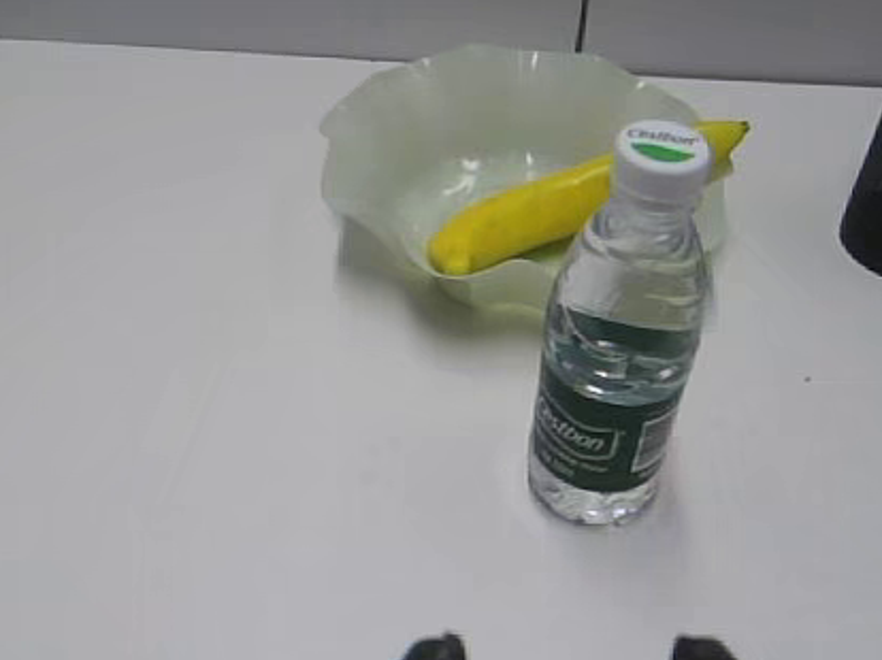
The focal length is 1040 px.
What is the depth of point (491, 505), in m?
0.448
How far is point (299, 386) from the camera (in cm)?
48.4
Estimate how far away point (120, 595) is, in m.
0.400
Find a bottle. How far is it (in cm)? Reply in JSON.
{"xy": [633, 288], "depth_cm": 35.7}
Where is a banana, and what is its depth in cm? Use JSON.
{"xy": [548, 209], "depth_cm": 54.5}
